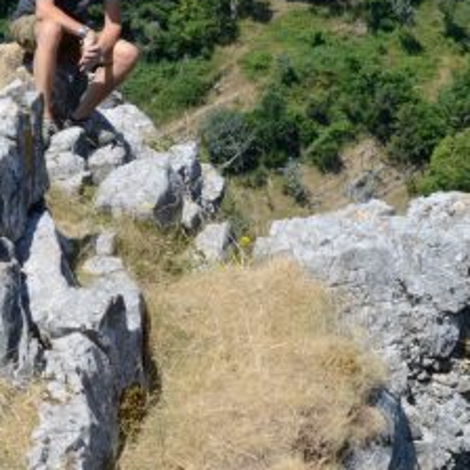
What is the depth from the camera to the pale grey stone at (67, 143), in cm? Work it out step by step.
Edges: (48, 146), (88, 146)
True span parallel to the image plane ≈ 25.9 cm
Apparent span = 88 - 48 = 40 px
Focal length ≈ 1500 px
Depth = focal length × true span / apparent span = 1500 × 25.9 / 40 = 971.2 cm
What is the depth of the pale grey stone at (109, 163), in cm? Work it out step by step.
Edges: (89, 180), (127, 150)
True span parallel to the image plane ≈ 31.3 cm
Apparent span = √((127 - 89)² + (180 - 150)²) = 48 px
Depth = focal length × true span / apparent span = 1500 × 31.3 / 48 = 978.1 cm
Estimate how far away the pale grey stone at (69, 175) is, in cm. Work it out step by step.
Edges: (47, 172), (91, 173)
True span parallel to the image plane ≈ 27.0 cm
Apparent span = √((91 - 47)² + (173 - 172)²) = 44 px
Depth = focal length × true span / apparent span = 1500 × 27.0 / 44 = 920.5 cm
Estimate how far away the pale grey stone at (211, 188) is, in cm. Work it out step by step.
Edges: (211, 163), (208, 214)
True span parallel to the image plane ≈ 34.5 cm
Apparent span = √((211 - 208)² + (214 - 163)²) = 51 px
Depth = focal length × true span / apparent span = 1500 × 34.5 / 51 = 1014.7 cm
